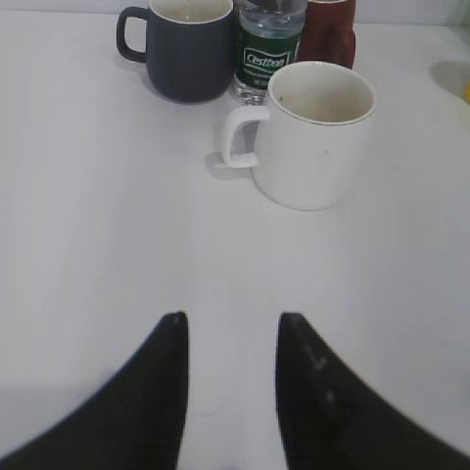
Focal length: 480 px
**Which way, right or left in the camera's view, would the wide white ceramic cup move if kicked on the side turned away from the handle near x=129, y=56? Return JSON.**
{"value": "left"}

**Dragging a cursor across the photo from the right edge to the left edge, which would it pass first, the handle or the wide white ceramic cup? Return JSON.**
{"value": "the wide white ceramic cup"}

